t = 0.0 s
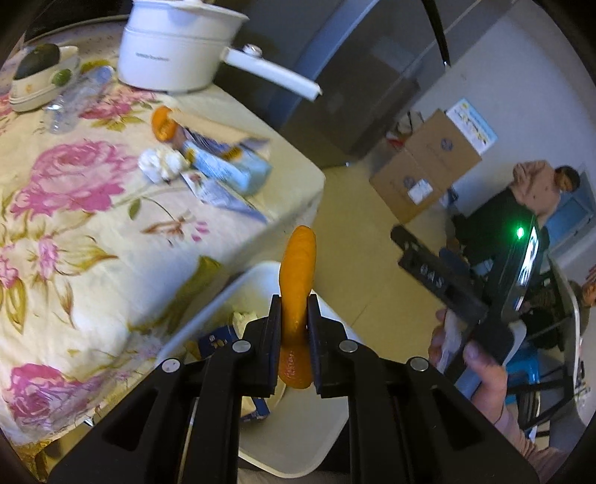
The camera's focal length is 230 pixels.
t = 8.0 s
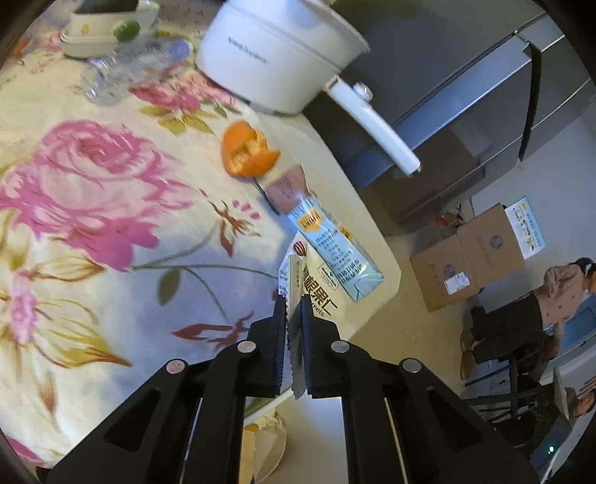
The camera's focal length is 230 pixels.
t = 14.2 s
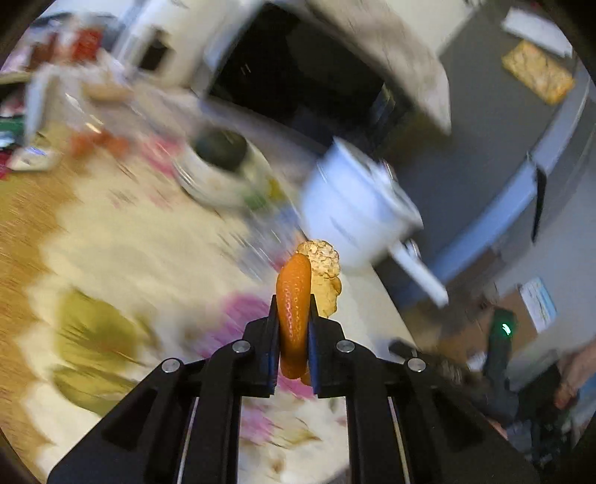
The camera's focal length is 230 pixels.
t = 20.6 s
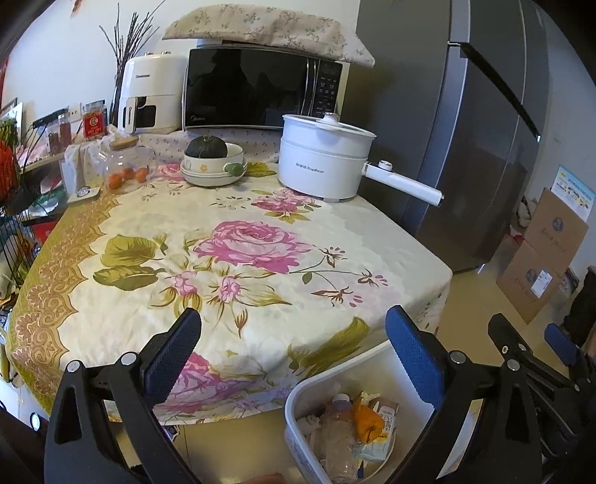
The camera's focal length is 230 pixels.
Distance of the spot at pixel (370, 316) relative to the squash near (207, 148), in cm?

roughly 46.8 cm

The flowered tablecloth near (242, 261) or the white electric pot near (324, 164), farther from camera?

the white electric pot

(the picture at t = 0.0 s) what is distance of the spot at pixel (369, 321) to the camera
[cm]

roughly 69.1 cm

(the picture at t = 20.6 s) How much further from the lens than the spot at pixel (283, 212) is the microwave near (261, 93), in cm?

roughly 7.9 cm

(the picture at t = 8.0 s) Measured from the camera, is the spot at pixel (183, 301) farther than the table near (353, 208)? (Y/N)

N

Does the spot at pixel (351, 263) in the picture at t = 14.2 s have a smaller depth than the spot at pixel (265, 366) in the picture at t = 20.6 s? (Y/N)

N

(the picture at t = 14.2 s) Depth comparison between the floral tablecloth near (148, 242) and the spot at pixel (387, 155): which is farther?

the spot at pixel (387, 155)

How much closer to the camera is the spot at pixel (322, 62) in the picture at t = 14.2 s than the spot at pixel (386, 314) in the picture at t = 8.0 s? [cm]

43.3 cm

